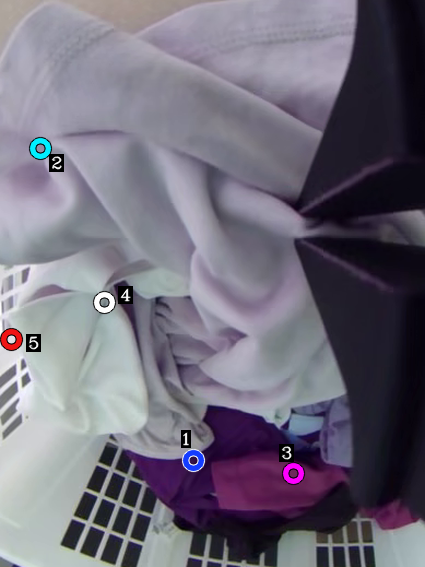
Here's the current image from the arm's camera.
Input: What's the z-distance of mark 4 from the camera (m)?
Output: 0.262
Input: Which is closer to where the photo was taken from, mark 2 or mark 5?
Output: mark 2
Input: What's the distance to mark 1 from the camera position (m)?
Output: 0.345
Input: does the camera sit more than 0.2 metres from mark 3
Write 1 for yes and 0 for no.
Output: 1
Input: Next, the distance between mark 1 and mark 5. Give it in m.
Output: 0.205
